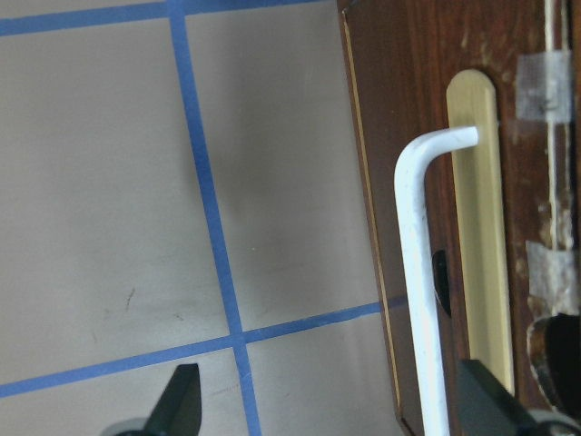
Question: Measure how far the white bent-rod handle at pixel (413, 273) is from the gripper's fingertips. Reply in plain English.
Answer: 5.2 cm in a straight line.

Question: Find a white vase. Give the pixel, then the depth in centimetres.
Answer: This photo doesn't show any white vase.

